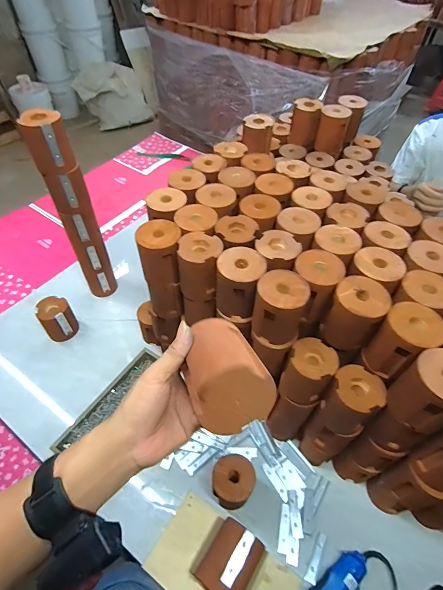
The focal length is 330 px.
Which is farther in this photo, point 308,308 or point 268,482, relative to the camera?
point 268,482

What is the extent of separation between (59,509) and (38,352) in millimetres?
663

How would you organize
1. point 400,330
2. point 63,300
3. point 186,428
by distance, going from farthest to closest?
1. point 63,300
2. point 400,330
3. point 186,428

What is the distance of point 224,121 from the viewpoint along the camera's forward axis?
1537 millimetres

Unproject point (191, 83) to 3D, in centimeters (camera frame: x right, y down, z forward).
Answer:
(-13.8, -98.2, 152.9)

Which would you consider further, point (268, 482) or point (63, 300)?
point (63, 300)

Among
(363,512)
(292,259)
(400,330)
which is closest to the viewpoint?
(400,330)

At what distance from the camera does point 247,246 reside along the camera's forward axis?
57.1cm

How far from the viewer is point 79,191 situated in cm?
72.9

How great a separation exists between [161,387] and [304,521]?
51.5 cm

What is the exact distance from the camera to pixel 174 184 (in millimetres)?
676

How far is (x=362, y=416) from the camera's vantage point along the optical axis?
1.747 feet

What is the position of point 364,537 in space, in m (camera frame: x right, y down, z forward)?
(0.283, 0.481, 0.654)

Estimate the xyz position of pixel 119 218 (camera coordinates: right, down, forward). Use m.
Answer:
(-0.378, -0.285, 1.220)

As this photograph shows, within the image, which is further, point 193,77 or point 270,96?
point 193,77

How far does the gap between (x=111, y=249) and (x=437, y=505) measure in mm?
1090

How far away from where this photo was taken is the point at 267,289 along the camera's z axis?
50.4cm

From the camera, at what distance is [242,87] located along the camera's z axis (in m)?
1.39

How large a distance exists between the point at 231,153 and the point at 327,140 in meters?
0.34

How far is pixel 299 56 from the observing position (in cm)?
121.1

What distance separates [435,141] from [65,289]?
127.7 centimetres

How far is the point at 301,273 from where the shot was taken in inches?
20.80

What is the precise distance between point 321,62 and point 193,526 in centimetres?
147.3
